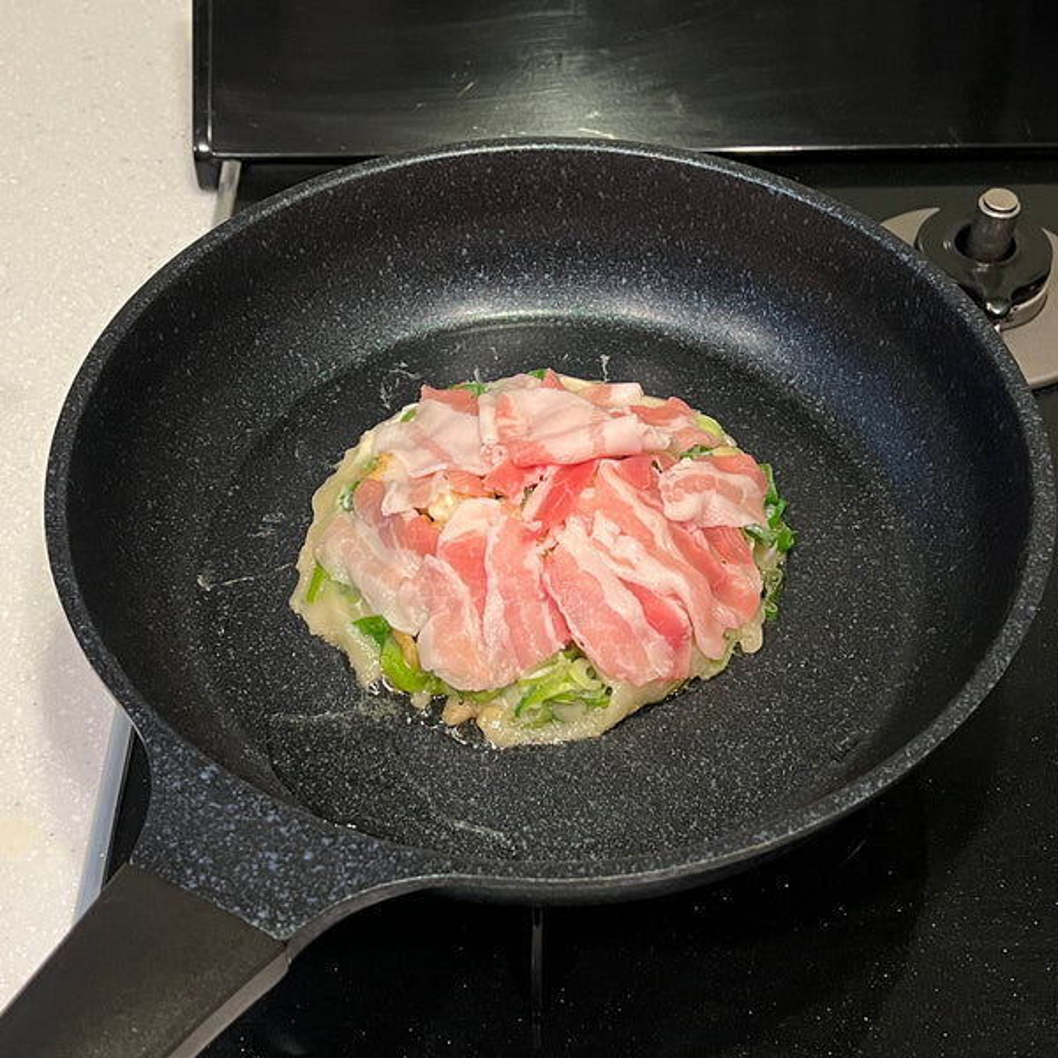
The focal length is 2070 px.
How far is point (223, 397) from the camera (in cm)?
65.1
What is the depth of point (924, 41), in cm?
77.7
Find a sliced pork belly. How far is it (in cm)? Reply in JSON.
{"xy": [487, 600], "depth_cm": 57.3}
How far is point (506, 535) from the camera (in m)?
0.581
